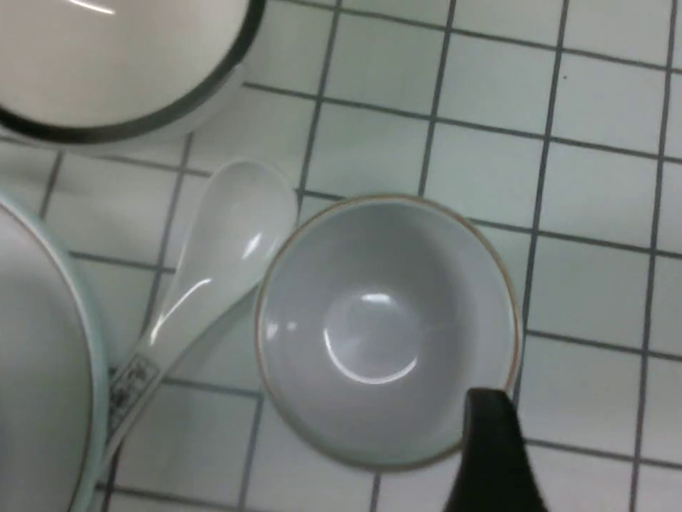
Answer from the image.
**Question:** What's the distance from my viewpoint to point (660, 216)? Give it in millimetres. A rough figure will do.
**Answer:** 237 millimeters.

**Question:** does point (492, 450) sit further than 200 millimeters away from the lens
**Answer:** No.

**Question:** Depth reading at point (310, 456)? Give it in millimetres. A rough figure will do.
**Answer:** 227 millimeters.

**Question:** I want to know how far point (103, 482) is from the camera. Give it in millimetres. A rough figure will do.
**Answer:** 229 millimeters.

